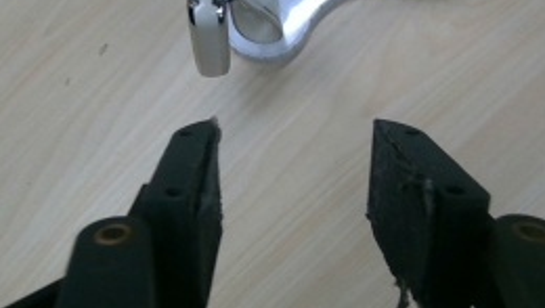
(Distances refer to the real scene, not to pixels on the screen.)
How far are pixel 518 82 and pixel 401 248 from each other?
0.237 metres

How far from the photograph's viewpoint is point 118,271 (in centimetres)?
6.2

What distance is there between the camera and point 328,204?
0.953ft

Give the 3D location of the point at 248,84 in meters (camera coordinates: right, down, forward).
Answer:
(-0.016, -0.045, 0.295)

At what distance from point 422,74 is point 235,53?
12.0 centimetres

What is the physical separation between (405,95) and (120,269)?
252mm

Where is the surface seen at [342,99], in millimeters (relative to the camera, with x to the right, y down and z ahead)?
(44, -35, 289)

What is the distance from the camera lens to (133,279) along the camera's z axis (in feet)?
0.200

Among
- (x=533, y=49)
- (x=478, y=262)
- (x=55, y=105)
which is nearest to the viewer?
(x=478, y=262)

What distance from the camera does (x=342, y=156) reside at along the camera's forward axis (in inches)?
11.39

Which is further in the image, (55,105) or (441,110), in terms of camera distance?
(55,105)

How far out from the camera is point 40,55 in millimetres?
309

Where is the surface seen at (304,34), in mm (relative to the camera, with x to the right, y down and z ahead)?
(20, -74, 278)

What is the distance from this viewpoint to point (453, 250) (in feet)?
0.248

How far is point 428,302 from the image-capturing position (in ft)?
0.260

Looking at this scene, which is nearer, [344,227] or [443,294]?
[443,294]

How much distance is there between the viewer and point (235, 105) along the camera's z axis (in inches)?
11.66

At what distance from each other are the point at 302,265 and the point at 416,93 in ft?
0.423

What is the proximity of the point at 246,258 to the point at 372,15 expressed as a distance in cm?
17.5

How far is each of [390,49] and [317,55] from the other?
0.046 metres

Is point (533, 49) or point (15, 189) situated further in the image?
point (15, 189)

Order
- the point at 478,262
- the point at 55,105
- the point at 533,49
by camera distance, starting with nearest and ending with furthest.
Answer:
the point at 478,262
the point at 533,49
the point at 55,105

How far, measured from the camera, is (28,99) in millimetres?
309
